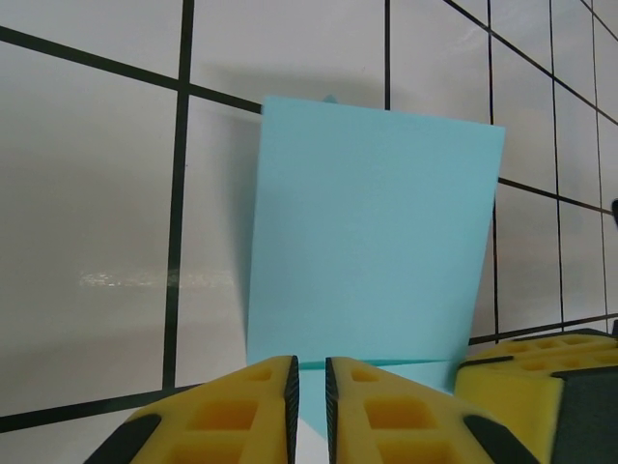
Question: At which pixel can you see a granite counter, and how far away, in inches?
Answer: not visible

